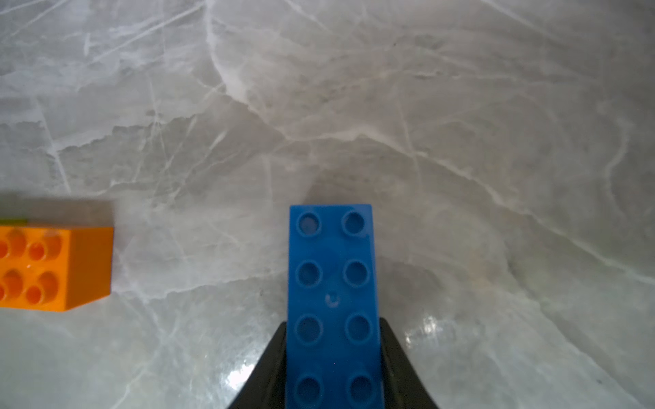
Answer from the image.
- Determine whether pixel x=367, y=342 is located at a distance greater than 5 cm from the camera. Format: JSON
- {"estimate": true}
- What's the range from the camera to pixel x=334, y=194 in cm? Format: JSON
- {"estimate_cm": 10.8}
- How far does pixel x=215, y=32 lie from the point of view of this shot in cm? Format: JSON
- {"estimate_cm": 11.4}
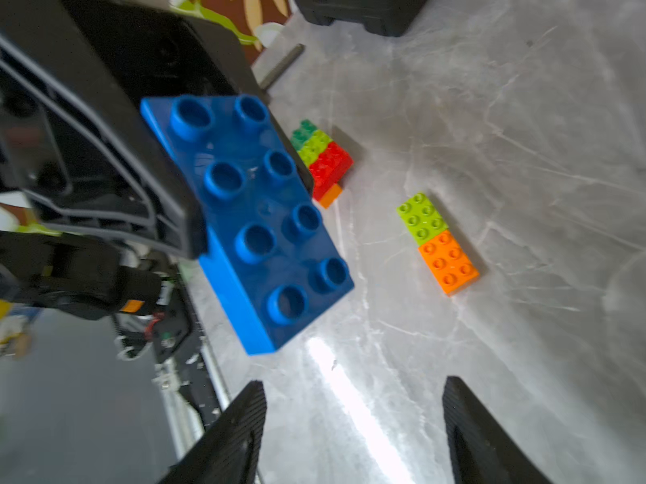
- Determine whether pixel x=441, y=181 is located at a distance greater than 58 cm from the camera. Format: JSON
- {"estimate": false}
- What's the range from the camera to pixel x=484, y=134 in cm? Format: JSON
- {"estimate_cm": 27.2}
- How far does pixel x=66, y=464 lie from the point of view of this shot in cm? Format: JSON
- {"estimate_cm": 45.6}
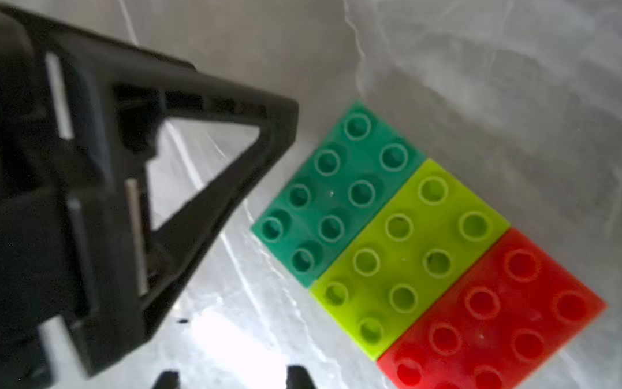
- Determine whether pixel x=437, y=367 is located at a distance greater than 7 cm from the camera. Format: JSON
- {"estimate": true}
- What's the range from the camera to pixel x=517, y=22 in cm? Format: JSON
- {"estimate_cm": 18.1}
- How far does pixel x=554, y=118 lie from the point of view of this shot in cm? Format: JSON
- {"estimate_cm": 17.9}
